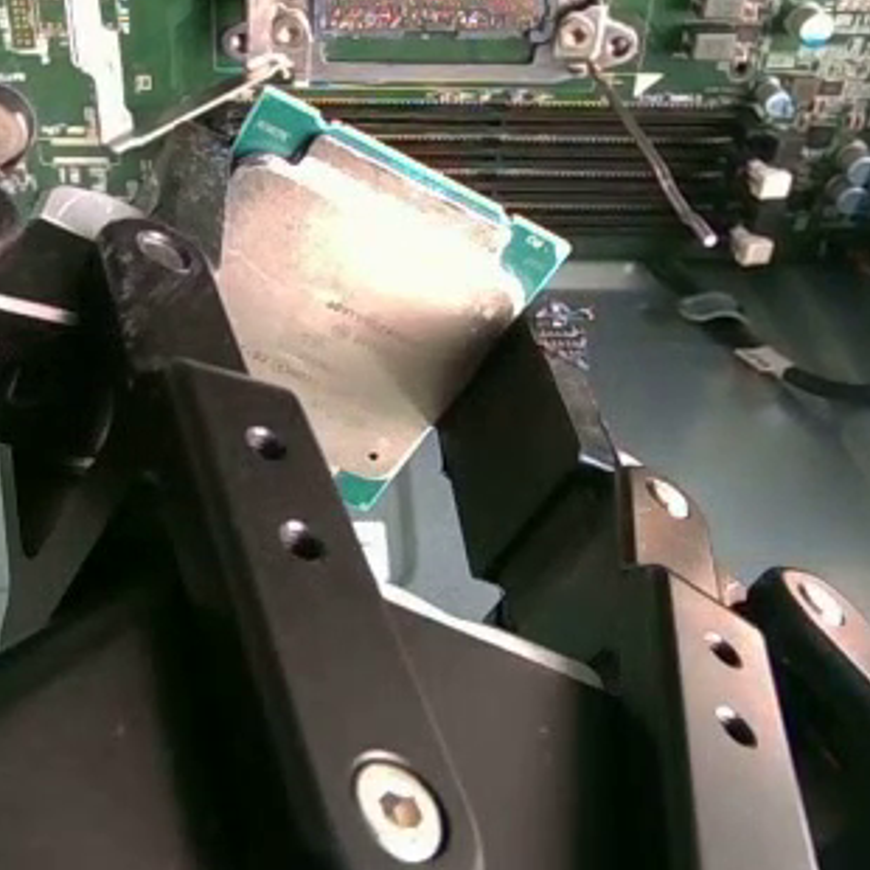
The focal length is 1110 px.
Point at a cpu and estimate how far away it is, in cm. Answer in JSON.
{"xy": [357, 296], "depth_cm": 14.5}
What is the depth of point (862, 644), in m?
0.106
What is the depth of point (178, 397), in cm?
9.2
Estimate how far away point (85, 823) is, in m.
0.062
